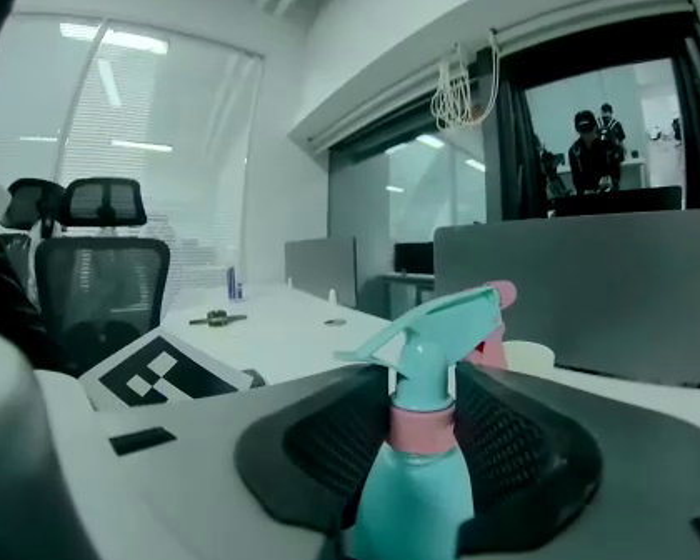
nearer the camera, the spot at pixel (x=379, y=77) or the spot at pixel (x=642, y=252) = spot at pixel (x=642, y=252)
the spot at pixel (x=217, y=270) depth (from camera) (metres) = 1.61
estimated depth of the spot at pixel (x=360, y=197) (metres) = 1.76
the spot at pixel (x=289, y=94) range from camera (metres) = 1.59
